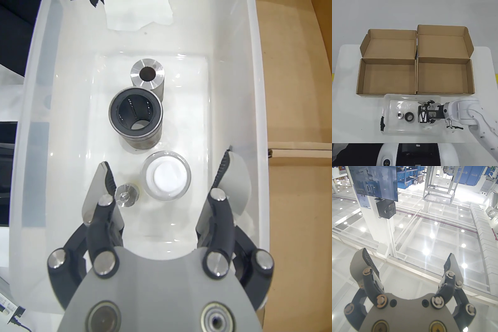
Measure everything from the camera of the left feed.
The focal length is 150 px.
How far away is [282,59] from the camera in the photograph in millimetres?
214

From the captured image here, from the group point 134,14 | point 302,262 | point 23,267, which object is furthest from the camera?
point 302,262

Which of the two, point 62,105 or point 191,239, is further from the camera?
point 191,239

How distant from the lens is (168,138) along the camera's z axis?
0.687ft

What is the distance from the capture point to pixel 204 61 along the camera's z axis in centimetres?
21.2

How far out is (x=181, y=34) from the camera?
17.8cm

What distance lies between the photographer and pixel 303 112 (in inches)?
8.36

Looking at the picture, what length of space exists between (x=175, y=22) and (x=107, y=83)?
0.118 metres

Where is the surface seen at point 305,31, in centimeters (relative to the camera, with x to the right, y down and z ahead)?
(24.4, -23.4, 21.6)

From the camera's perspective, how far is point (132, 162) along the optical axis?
0.207m

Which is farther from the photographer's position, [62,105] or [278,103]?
[278,103]

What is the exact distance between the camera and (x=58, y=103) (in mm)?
151

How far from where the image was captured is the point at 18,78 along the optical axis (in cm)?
46.1

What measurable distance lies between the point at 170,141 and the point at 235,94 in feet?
0.324

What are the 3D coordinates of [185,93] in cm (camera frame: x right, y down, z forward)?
(2.7, -10.6, 21.1)

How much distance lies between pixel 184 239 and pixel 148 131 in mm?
156

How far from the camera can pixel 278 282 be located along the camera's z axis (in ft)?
0.668

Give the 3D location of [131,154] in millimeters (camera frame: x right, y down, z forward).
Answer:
(-49, -17, 207)

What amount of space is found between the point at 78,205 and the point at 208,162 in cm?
18.2

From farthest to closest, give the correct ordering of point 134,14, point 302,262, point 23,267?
point 302,262, point 134,14, point 23,267

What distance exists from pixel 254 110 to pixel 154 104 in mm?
88

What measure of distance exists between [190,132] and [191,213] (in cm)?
11.2
